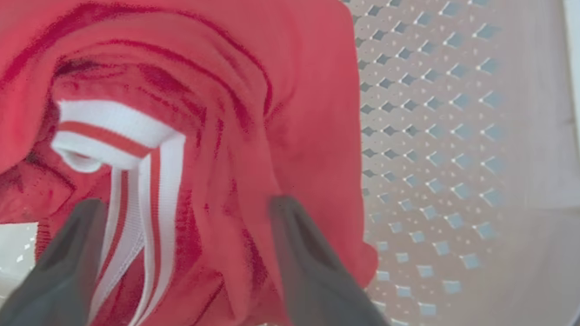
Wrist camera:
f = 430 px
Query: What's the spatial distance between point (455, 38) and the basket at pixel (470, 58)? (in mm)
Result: 12 mm
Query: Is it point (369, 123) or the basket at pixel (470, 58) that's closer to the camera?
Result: the basket at pixel (470, 58)
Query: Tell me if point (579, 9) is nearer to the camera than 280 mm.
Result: yes
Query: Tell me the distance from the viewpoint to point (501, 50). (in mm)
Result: 181 mm
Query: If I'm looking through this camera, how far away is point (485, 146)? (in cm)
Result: 19.4 cm
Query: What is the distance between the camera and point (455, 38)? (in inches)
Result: 7.8 in
